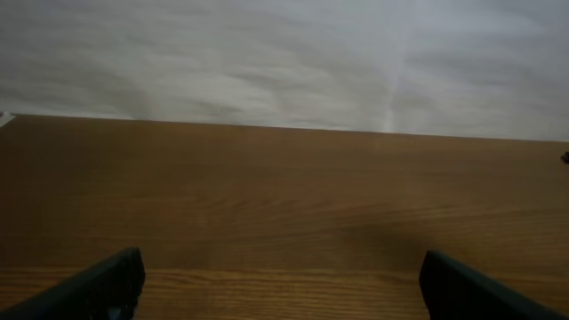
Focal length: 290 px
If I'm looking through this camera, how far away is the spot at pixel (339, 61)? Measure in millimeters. 586 millimeters
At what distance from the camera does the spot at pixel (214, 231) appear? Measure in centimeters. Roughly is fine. 36 centimeters
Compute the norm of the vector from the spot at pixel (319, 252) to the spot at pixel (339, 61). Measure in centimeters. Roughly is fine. 40 centimeters
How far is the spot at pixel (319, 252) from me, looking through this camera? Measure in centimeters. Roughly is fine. 34 centimeters
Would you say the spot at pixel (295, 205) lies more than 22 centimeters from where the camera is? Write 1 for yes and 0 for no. 1
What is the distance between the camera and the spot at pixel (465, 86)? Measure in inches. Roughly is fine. 24 inches
